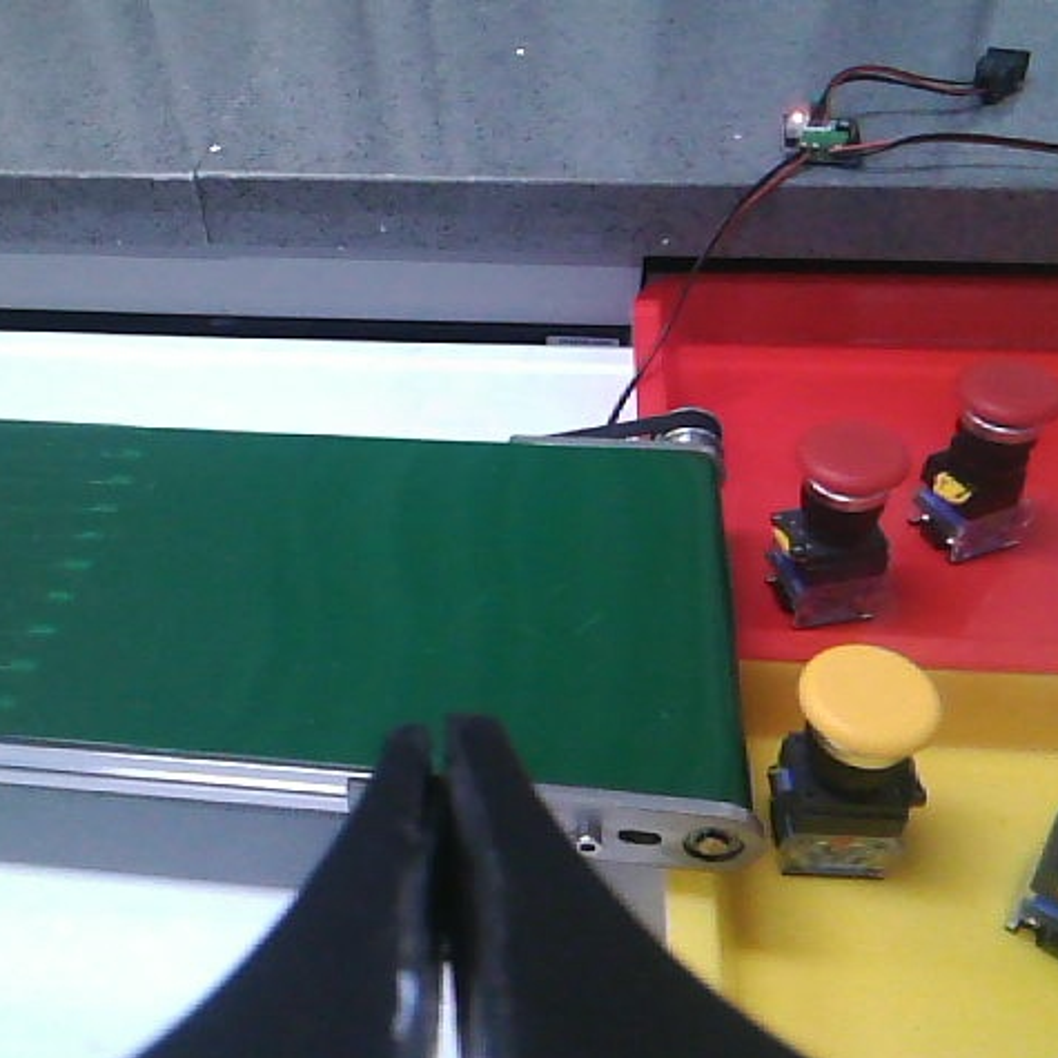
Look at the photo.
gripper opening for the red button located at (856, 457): 4 centimeters.
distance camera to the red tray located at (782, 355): 57 centimeters.
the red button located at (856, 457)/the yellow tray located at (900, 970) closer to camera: The yellow tray.
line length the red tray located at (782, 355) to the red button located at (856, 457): 19 centimeters.
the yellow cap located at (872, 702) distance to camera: 31 centimeters.
